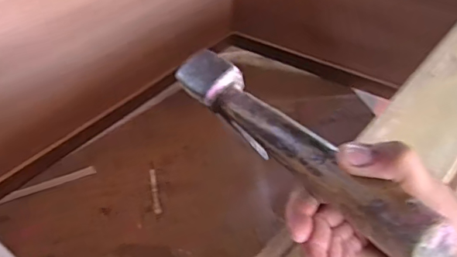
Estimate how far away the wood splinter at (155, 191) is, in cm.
113.8
